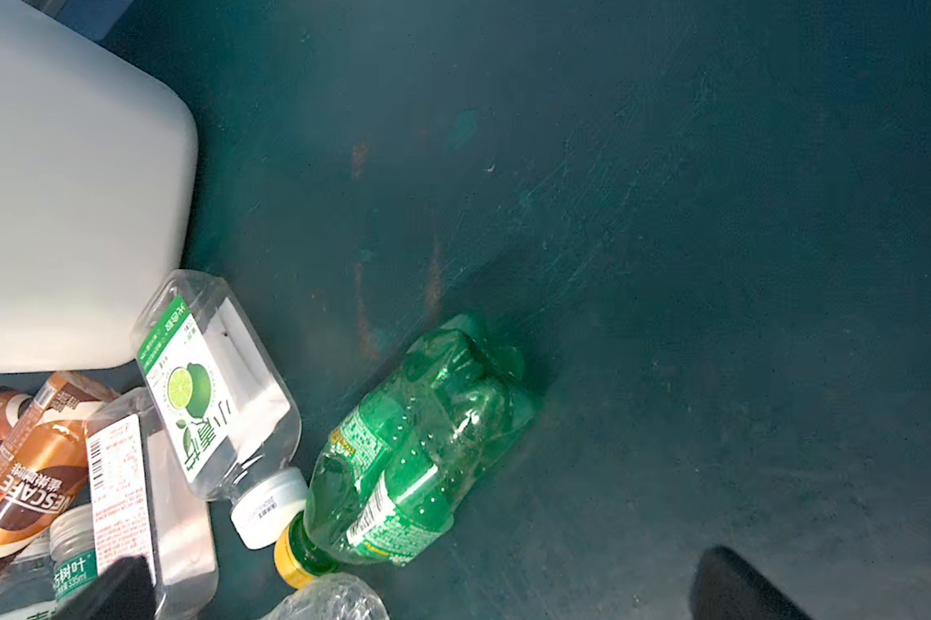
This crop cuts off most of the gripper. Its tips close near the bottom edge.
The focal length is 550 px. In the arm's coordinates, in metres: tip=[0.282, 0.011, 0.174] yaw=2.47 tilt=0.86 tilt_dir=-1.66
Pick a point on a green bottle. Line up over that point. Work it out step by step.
Green bottle: at (409, 463)
Where the gripper would land: (613, 473)
Error right in the picture: about -0.072 m
Error up in the picture: about 0.004 m
Picture right, in the arm's axes = (cos(yaw), sin(yaw)) = (cos(2.47), sin(2.47)) = (-0.783, 0.622)
Picture up, in the arm's axes = (-sin(yaw), cos(yaw)) = (-0.622, -0.783)
Move = error right * picture right + error up * picture up = -0.072 * (-0.783, 0.622) + 0.004 * (-0.622, -0.783) = (0.054, -0.048) m
New position = tip + move = (0.282, 0.011) + (0.054, -0.048) = (0.336, -0.037) m
Length of the move = sqrt(0.054^2 + (-0.048)^2) = 0.072 m
Lined up before moving (within 0.02 m)? 0.072 >= 0.02, so no
